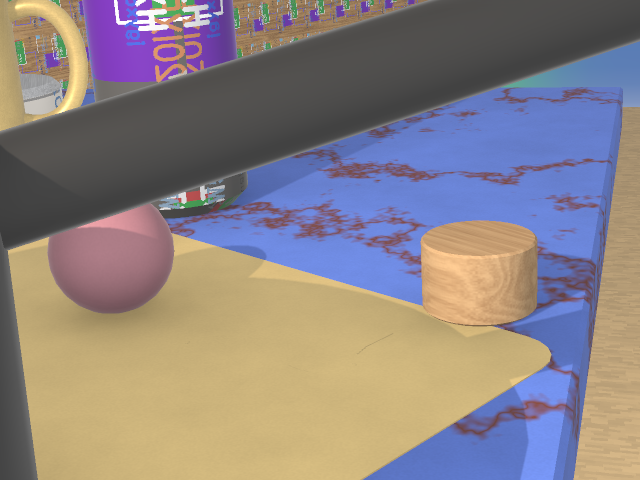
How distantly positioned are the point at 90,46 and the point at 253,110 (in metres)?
0.277

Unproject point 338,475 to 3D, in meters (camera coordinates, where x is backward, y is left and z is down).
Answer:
(-0.253, -0.004, 0.057)

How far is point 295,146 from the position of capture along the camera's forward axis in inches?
8.12

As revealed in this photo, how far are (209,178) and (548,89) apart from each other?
540 millimetres

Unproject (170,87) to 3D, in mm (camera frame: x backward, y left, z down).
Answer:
(-200, 29, -29)

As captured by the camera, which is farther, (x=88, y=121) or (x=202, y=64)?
(x=202, y=64)

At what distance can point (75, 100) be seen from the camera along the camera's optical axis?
1.844ft

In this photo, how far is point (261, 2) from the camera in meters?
4.433

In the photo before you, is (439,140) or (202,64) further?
(439,140)

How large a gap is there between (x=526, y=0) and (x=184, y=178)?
0.079 metres

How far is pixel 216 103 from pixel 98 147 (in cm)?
2.4

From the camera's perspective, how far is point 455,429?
272 mm

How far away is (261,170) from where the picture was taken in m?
0.542

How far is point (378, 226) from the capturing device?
0.440 meters

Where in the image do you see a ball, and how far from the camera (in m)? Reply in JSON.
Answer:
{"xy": [113, 260], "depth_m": 0.338}

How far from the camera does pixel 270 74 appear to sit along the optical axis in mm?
201

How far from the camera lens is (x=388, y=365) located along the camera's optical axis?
310mm

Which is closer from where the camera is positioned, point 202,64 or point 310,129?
point 310,129
